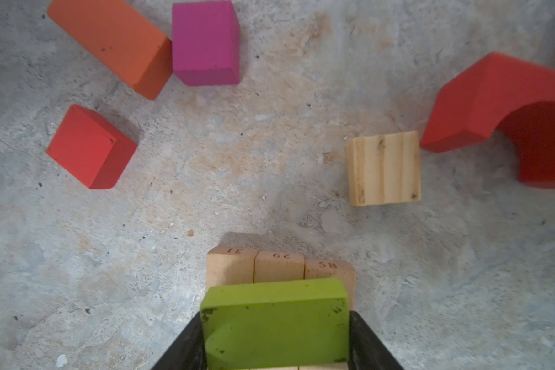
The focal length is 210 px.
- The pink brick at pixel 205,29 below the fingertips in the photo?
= No
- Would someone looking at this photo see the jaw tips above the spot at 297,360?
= Yes
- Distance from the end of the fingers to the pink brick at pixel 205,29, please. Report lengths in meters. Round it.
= 0.13
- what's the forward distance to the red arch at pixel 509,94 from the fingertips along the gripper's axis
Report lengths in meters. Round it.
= 0.02
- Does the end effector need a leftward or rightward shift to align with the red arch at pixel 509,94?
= right
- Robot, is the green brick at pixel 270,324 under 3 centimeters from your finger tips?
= Yes
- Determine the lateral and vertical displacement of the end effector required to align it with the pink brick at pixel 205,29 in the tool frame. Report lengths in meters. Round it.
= 0.03 left / 0.11 up
